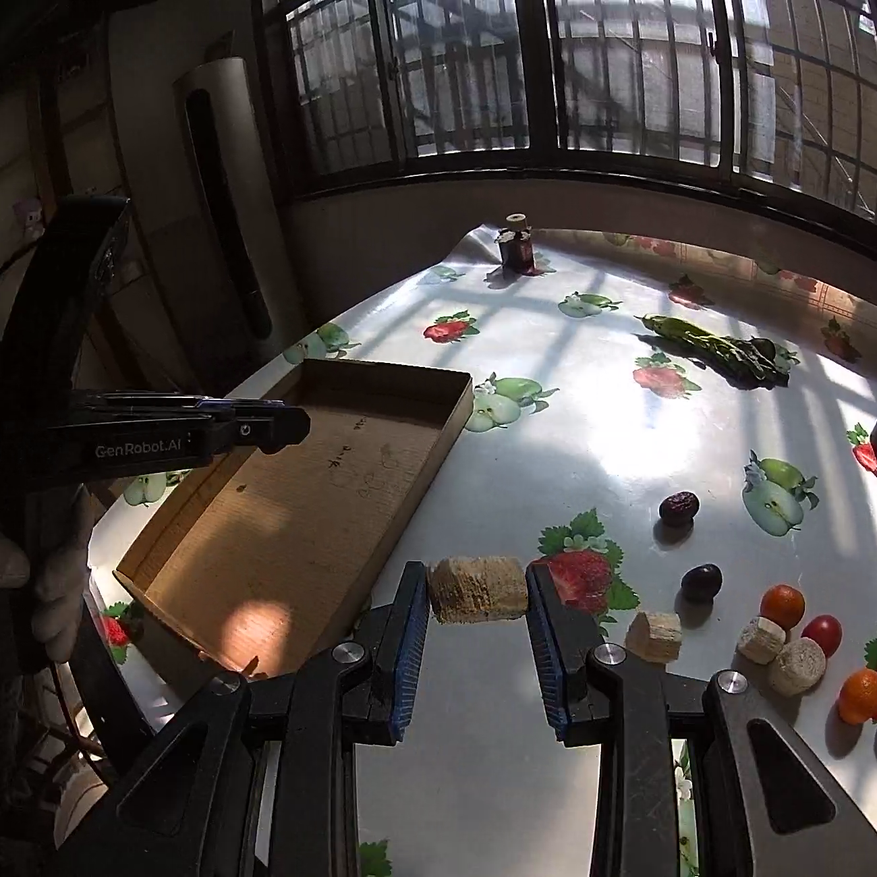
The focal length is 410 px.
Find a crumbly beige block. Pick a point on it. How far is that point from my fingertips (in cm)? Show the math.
Where the fingertips would meet: pixel (476, 579), depth ≈ 12.9 cm
Crumbly beige block: pixel (477, 598), depth ≈ 10.8 cm
Forward = object depth - fingertip depth = 10.8 - 12.9 = -2.1 cm
Right of the fingertips ≈ 0.0 cm
Down from the fingertips ≈ -0.1 cm
Straight-line distance = √(forward² + right² + down²) = √((-2.1)² + 0.0² + (-0.1)²) = 2.1 cm
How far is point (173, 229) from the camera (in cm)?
128.1
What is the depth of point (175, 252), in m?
1.35
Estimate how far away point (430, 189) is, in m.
1.28
